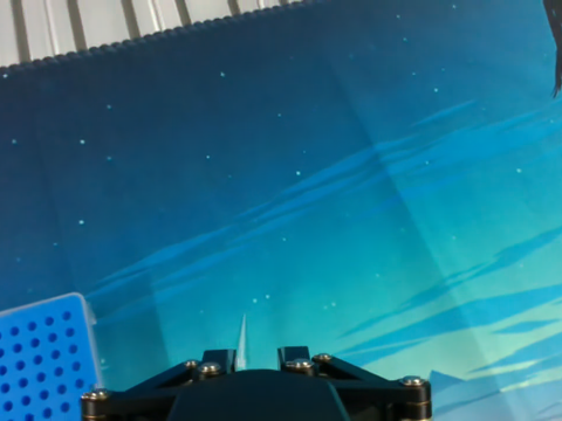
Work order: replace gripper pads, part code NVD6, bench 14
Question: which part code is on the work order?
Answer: The part code is NVD6.

Question: what depth is point column 171, row 308 at
Give it in metres.
Answer: 0.32 m

Question: Camera-wise, point column 375, row 193 or the blue rack at column 11, row 363, which is closer?
Answer: the blue rack at column 11, row 363

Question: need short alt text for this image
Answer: Robot gripper above a mat with a night-sky print.

Question: Can you tell how far point column 53, row 356 is from the camera, in metres?
Answer: 0.27 m

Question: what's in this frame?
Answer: A wrist-camera view of a dark gripper over a blue-to-teal mat printed with a starry sky, with a perforated plastic item at the left edge and a ridged pale surface at the top left.

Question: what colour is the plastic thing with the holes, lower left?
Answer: Bright blue

Question: In this picture, how far from the camera is point column 501, row 140, in metres?
Answer: 0.40 m

